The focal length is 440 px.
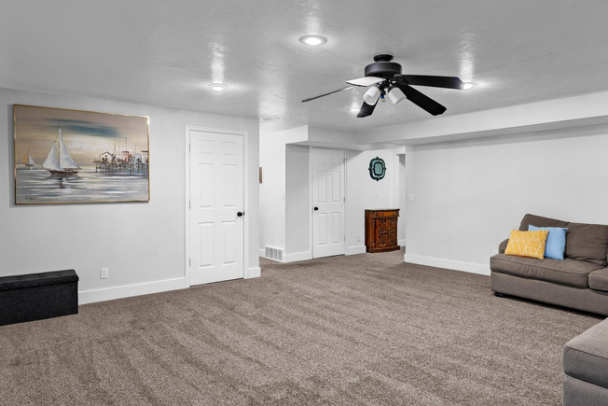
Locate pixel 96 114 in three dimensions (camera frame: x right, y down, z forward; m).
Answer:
(-2.35, -1.02, 5.29)

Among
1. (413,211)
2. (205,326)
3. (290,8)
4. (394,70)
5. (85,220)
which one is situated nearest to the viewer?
(290,8)

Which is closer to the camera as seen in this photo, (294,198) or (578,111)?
(578,111)

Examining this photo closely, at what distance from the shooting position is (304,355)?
11.6 feet

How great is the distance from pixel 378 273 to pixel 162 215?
3.19 metres

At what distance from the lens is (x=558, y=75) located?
12.7 ft

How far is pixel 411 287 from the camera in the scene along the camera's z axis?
18.8 feet

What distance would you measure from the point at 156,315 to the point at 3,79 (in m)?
2.71

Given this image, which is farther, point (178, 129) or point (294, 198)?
point (294, 198)

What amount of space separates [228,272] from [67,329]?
2.38 meters

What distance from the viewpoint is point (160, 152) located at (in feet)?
19.0

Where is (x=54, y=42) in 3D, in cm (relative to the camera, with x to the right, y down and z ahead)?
(-177, -115, 332)

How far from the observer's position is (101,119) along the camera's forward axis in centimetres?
533

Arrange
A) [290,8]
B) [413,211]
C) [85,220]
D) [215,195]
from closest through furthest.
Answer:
[290,8] < [85,220] < [215,195] < [413,211]

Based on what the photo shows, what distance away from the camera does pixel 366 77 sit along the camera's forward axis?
3.31 meters

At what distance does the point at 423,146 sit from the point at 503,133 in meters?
1.71

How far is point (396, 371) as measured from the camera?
3.16 meters

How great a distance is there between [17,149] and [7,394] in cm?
278

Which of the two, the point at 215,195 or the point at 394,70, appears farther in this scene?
the point at 215,195

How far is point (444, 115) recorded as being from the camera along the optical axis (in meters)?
6.08

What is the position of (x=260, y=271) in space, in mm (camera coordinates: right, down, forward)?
(-627, 1024, 6843)

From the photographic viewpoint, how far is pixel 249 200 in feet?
21.7

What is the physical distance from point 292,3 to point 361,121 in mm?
4413
